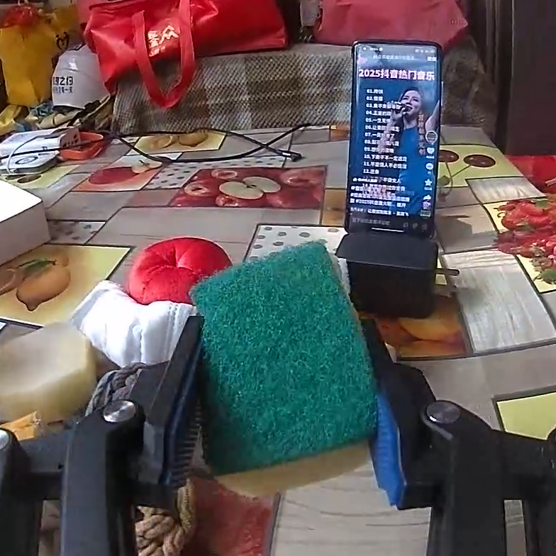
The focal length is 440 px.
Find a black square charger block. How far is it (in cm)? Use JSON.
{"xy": [391, 265], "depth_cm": 25.9}
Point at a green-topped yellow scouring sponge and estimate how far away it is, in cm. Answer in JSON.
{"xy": [288, 374], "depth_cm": 9.5}
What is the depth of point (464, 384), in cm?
20.6
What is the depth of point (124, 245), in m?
0.377
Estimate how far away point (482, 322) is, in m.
0.248
